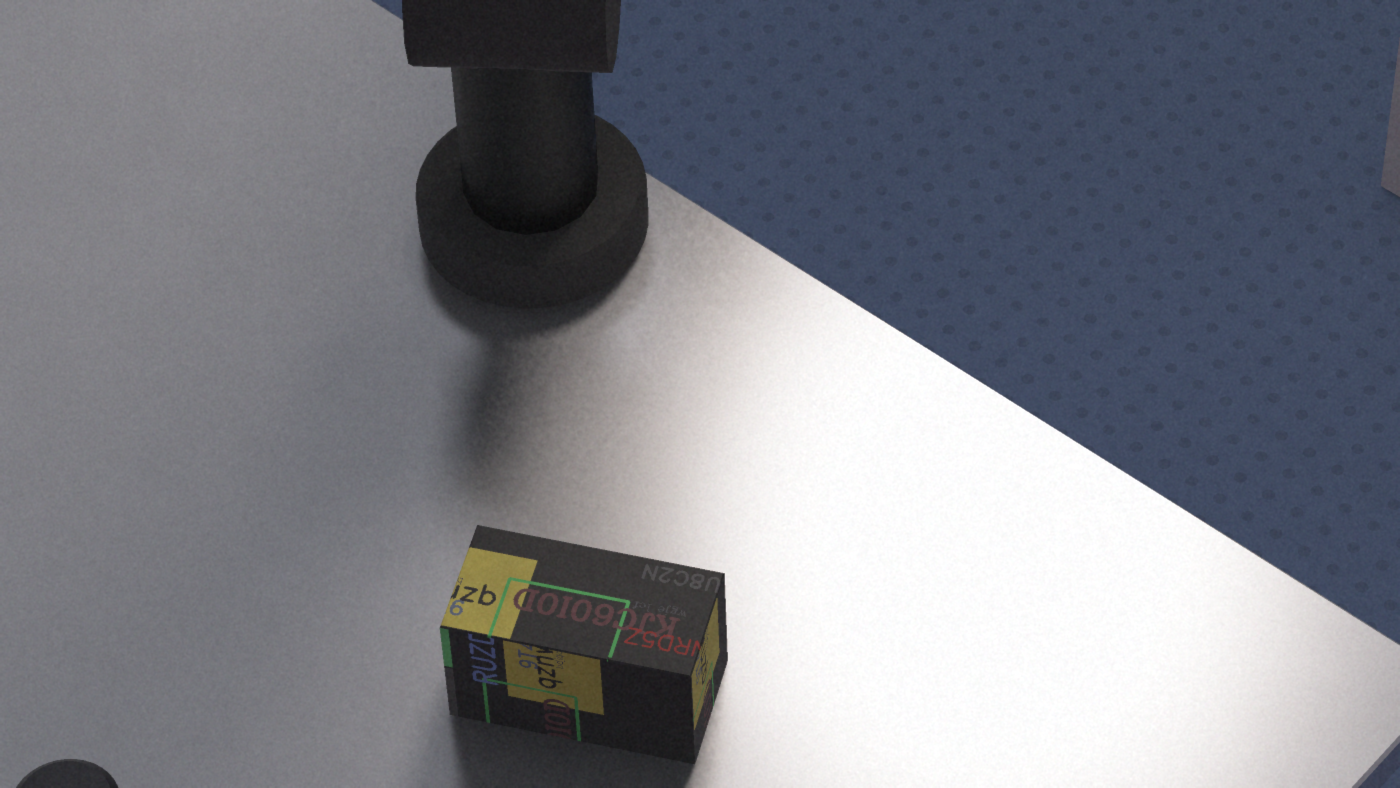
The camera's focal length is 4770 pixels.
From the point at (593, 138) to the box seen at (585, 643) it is 34 centimetres.
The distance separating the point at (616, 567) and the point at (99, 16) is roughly 56 centimetres.
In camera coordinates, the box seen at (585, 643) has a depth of 237 centimetres.
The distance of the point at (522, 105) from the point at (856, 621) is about 33 centimetres.
